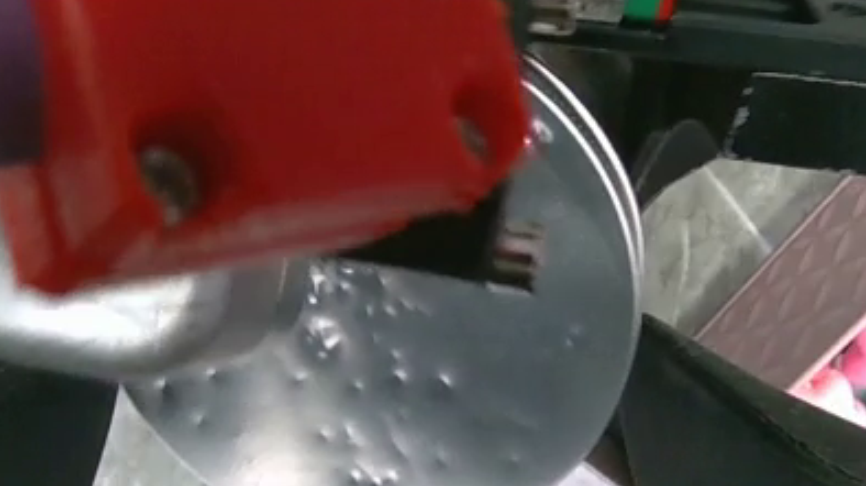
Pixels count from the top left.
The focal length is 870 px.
(1) can u tell if the round metal lid at (420, 405) is left or right of gripper
Tell me briefly.
Solution: With the gripper as reference, the round metal lid at (420, 405) sits to the right.
